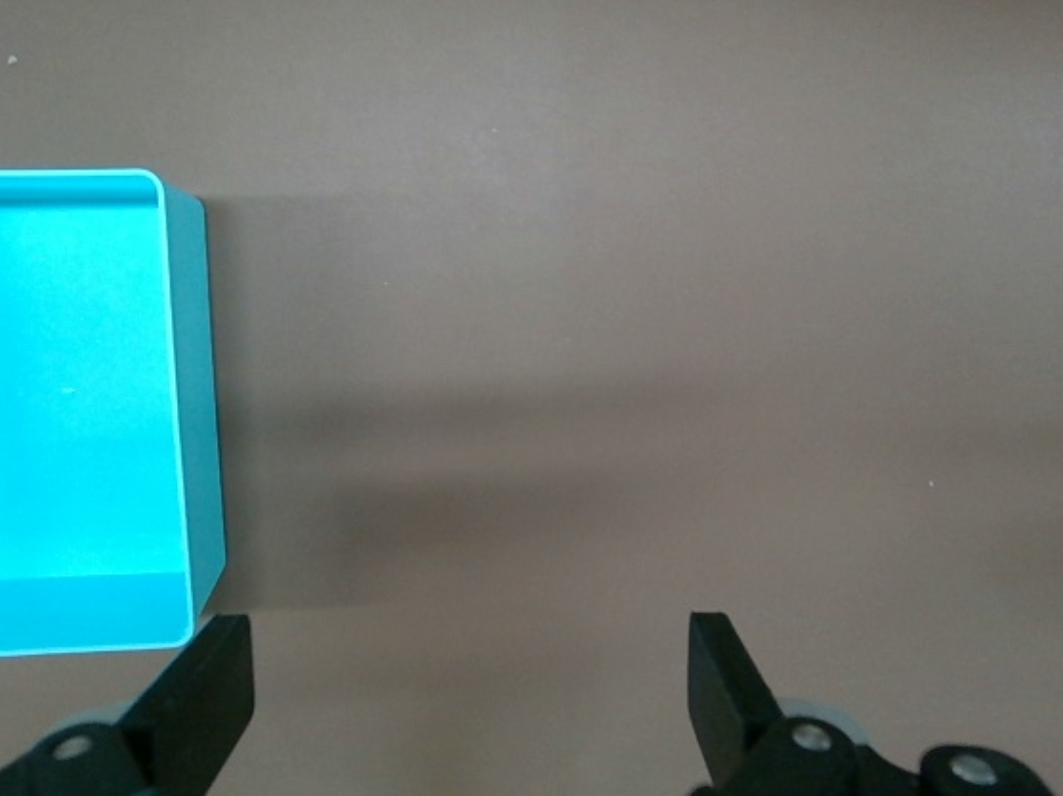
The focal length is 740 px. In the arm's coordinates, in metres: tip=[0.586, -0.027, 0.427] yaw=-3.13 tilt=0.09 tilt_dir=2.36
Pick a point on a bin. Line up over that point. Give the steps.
Bin: pixel (189, 377)
Spot straight below the gripper: (471, 340)
Offset right in the picture ≈ -0.196 m
Offset up in the picture ≈ -0.010 m
Picture right, in the arm's axes = (cos(yaw), sin(yaw)) = (cos(-3.13), sin(-3.13)) = (-1.000, -0.012)
Picture up, in the arm's axes = (-sin(yaw), cos(yaw)) = (0.012, -1.000)
Move = offset right × picture right + offset up × picture up = -0.196 × (-1.000, -0.012) + (-0.010) × (0.012, -1.000) = (0.196, 0.012) m
Target = tip + move = (0.586, -0.027) + (0.196, 0.012) = (0.782, -0.015) m
Length of the move = √(0.196² + 0.012²) = 0.196 m
Lined up before moving (within 0.02 m)? 0.196 ≥ 0.02, so no
